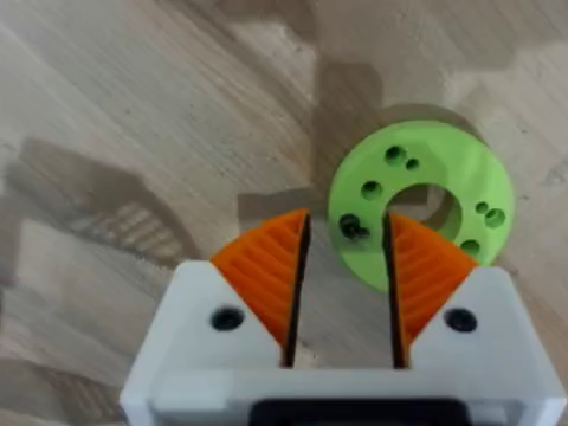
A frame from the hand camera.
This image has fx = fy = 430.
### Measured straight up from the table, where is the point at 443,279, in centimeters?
12

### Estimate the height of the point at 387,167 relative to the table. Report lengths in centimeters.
2

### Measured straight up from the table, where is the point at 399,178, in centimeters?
2

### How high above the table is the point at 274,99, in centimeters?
0

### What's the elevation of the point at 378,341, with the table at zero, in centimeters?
0

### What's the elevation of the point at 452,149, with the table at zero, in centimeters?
2

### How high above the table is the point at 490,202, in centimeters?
2

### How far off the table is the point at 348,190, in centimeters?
2

